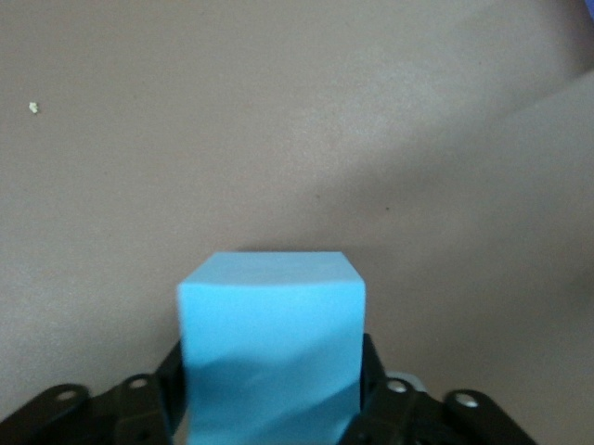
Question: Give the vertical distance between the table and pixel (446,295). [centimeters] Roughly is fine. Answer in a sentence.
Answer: It's 0 cm up.

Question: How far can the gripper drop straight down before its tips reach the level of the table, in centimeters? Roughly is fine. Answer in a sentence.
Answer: I'd estimate 2 cm.

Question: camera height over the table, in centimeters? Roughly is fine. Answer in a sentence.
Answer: It's 19 cm up.

